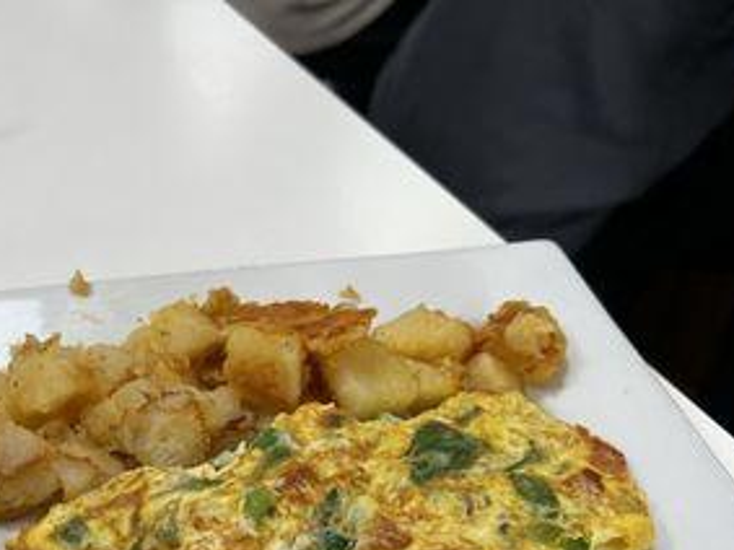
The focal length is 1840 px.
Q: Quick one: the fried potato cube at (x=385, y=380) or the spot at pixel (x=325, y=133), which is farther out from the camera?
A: The spot at pixel (x=325, y=133)
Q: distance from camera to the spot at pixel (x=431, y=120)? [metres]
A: 0.845m
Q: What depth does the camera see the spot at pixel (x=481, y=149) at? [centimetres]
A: 83.9cm
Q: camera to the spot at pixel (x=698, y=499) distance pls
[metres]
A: 0.533m
